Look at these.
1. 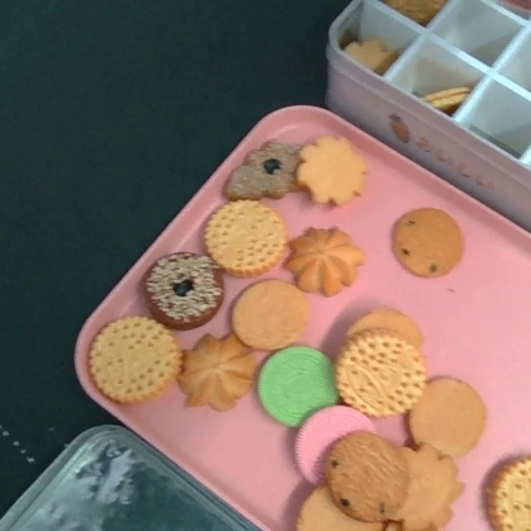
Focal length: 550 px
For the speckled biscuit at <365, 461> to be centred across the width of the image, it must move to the left.
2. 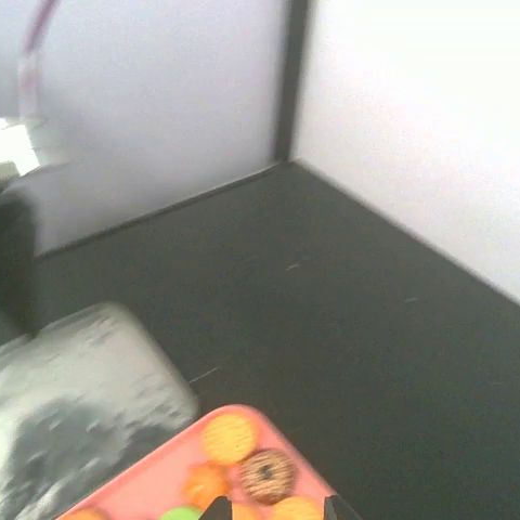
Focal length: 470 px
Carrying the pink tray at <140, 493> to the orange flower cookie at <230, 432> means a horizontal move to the right in the frame.
